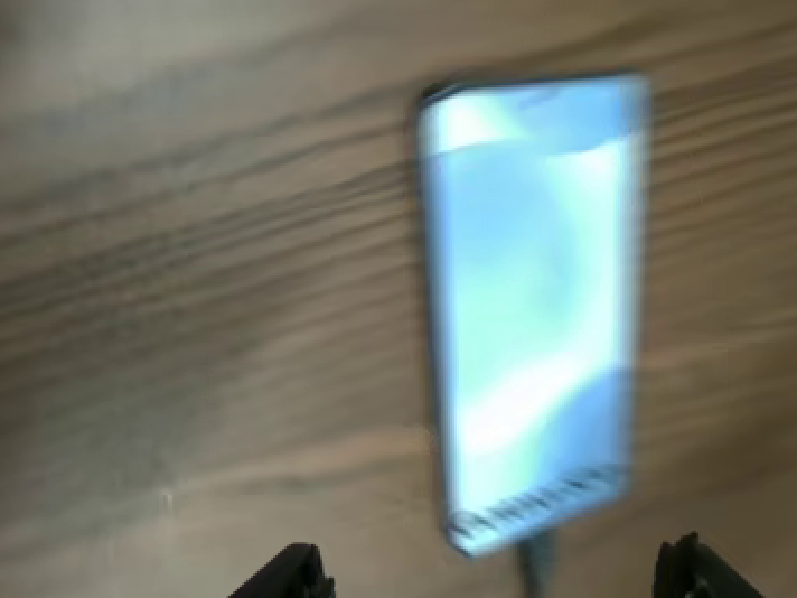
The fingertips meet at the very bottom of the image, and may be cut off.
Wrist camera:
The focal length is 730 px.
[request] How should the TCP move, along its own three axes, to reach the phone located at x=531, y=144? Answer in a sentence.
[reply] The phone located at x=531, y=144 is 1.6 centimeters right, 2.7 centimeters up and 13.8 centimeters forward.
